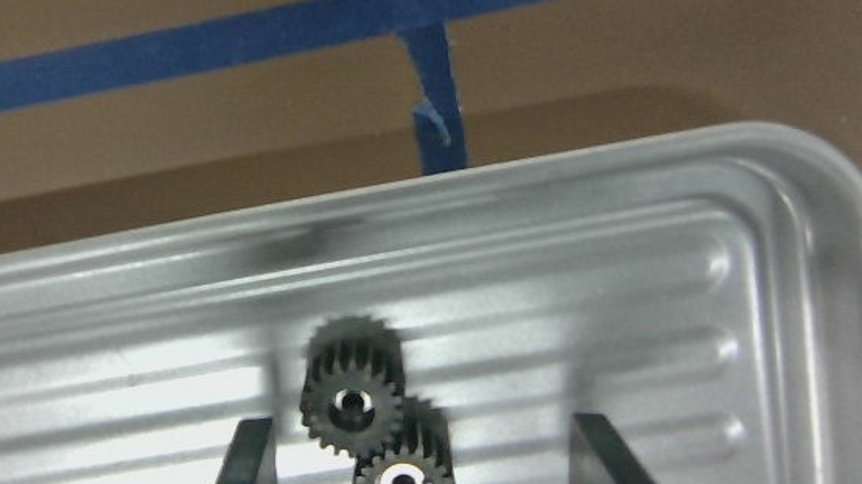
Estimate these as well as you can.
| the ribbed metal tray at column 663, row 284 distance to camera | 15.2cm |
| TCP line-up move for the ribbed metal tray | 5.0cm right, 3.9cm up |
